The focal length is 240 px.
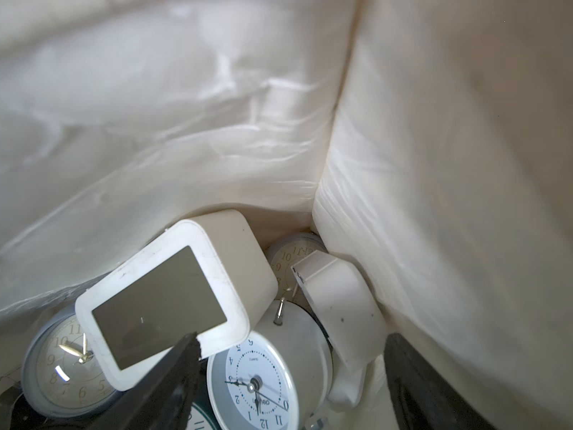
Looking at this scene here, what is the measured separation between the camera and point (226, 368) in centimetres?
17.1

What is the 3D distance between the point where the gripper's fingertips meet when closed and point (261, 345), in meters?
0.065

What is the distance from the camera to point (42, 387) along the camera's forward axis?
0.191 m

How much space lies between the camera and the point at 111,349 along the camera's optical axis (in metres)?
0.163

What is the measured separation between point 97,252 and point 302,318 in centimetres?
13.5

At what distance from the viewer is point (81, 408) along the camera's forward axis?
19.1 centimetres

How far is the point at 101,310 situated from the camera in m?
0.165

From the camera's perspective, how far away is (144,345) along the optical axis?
15.8cm

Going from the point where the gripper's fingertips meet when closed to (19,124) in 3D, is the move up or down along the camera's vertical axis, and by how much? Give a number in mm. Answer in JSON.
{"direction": "up", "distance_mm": 67}

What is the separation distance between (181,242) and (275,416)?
0.120 meters

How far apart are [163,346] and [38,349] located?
12.6 cm

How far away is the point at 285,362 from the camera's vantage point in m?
0.150

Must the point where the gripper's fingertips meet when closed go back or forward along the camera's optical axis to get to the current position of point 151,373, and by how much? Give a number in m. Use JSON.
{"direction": "back", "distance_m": 0.021}

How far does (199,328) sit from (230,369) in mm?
47

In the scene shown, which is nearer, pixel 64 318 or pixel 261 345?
pixel 261 345

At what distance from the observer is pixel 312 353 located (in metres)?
0.170

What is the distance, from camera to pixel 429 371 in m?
0.072

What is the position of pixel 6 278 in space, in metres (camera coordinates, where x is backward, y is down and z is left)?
(-0.117, 0.028, 0.131)

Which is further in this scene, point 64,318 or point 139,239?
point 64,318

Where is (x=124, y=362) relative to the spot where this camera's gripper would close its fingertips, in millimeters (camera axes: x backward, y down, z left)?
(-65, 40, 108)

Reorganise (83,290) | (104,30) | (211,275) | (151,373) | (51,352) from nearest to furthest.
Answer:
(104,30) < (151,373) < (211,275) < (83,290) < (51,352)

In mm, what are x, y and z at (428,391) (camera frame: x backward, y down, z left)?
(-67, 46, -39)

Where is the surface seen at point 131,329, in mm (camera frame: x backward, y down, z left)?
(-160, 69, 101)

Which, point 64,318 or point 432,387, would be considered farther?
point 64,318

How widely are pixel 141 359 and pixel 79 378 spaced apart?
0.085 metres

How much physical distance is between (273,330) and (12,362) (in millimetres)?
204

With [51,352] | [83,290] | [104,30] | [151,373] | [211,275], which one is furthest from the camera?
[51,352]
